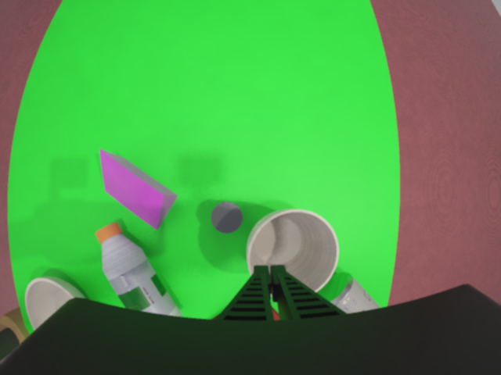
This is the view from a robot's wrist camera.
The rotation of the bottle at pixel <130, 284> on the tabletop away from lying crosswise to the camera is 62°.
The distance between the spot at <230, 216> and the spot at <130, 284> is 0.13 m.
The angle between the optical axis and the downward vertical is 5°.
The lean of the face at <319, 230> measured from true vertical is 5°.
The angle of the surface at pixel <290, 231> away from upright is 90°.
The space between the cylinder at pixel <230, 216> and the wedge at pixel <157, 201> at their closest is 0.04 m.
